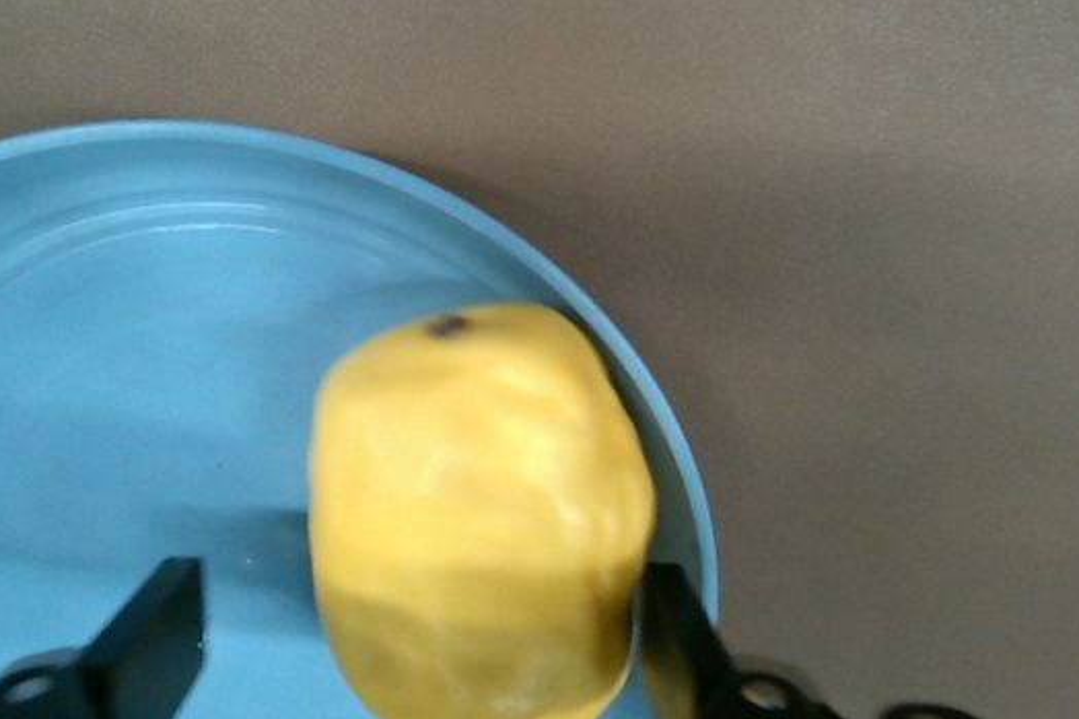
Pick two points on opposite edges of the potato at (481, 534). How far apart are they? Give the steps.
True size: about 5.9 cm
Opposite edges: (309, 534), (651, 534)
Apparent size = 651 - 309 = 342 px
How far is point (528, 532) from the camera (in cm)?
12.5
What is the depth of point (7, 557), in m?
0.171
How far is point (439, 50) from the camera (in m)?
0.150
